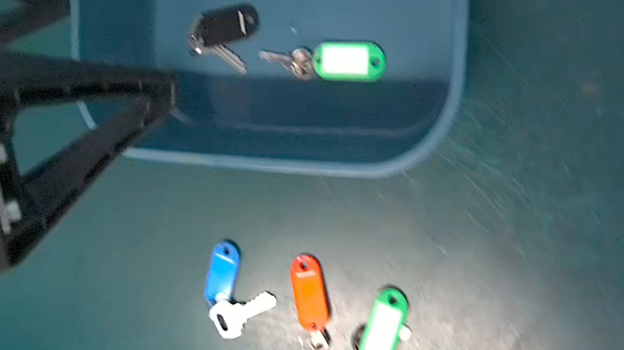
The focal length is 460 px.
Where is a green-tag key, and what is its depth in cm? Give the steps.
Location: (344, 59)
Edges: (313, 61), (385, 61)
Size in pixels = 385 - 313 = 72 px
Real size ~ 5.0 cm
Depth = focal length * real size / size in pixels = 460 * 5.0 / 72 = 31.9 cm
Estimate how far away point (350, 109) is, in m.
0.304
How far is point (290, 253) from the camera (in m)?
0.323
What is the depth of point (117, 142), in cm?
17.1
